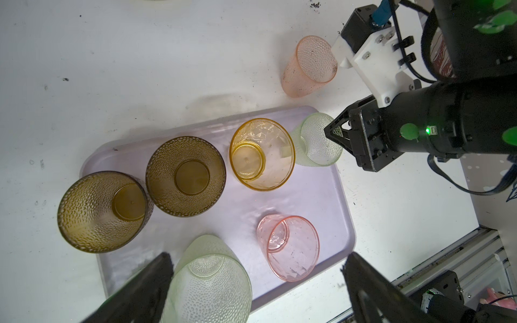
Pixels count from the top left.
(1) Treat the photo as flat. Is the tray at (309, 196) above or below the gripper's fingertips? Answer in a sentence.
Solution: In the photo, the tray at (309, 196) is above the gripper's fingertips.
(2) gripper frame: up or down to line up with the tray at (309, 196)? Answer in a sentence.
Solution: It's down.
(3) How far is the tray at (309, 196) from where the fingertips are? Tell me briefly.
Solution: Distance from the fingertips to the tray: 25.6 cm.
